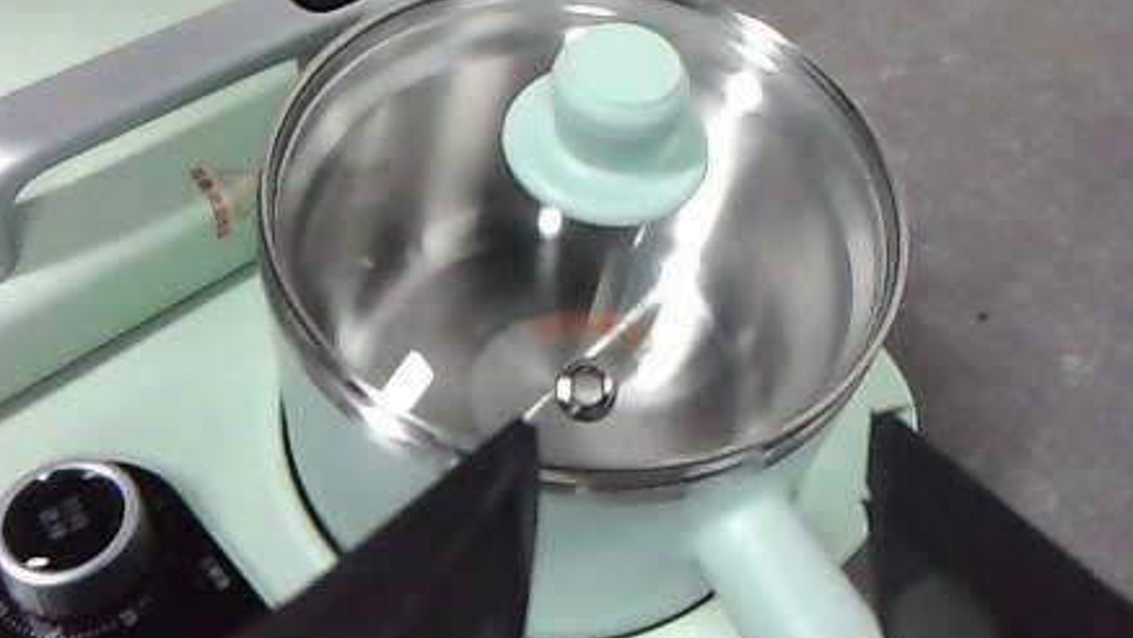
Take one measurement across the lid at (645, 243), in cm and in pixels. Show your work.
Actual size ≈ 15.3 cm
Endpoints: (271, 153), (896, 304)
Apparent size = √((896 - 271)² + (304 - 153)²) = 643 px
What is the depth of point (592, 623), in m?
0.295
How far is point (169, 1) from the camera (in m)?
0.379
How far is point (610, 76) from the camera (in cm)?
25.4
